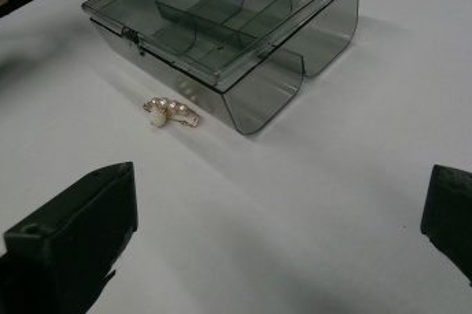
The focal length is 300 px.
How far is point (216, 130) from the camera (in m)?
0.20
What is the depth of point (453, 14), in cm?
21.2
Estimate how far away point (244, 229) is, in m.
0.15
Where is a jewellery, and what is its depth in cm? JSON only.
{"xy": [163, 109], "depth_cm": 21.8}
